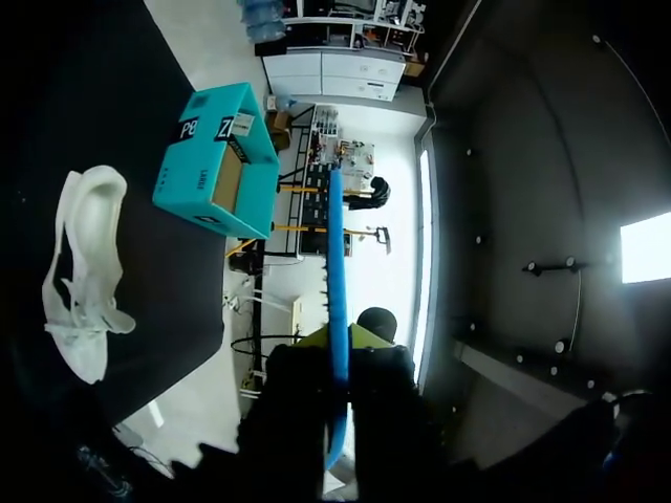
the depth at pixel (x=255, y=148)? 0.63 meters
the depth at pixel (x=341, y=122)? 3.33 meters
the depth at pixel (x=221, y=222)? 0.46 meters
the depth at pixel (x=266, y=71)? 2.19 meters
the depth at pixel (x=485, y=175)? 2.73 meters
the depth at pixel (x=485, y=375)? 1.90 meters
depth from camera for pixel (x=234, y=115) 0.33 meters
